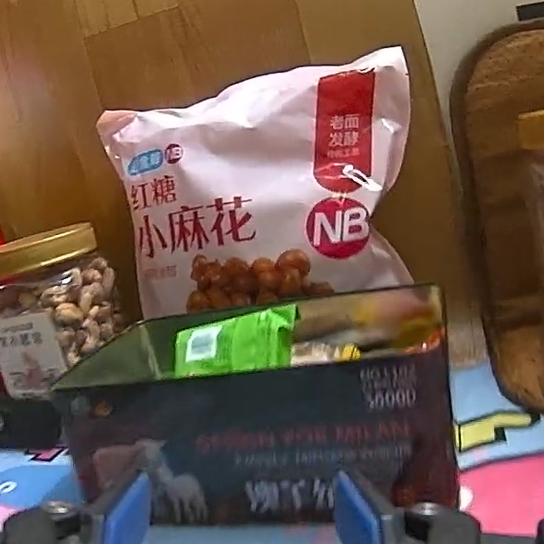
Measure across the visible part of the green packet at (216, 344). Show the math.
Actual span ≈ 6.0 cm
Endpoints: (175, 349), (292, 335)
Span in pixels = √((292 − 175)² + (349 − 335)²) = 118 px
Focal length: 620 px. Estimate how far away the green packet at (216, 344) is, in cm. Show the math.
Depth = focal length × actual span ÷ span in pixels = 620 × 6.0 ÷ 118 = 31.5 cm
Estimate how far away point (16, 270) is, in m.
0.39
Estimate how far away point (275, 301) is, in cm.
38.5
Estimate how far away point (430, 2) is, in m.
0.37
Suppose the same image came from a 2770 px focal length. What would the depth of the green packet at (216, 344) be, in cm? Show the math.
Depth = focal length × actual span ÷ span in pixels = 2770 × 6.0 ÷ 118 = 140.8 cm
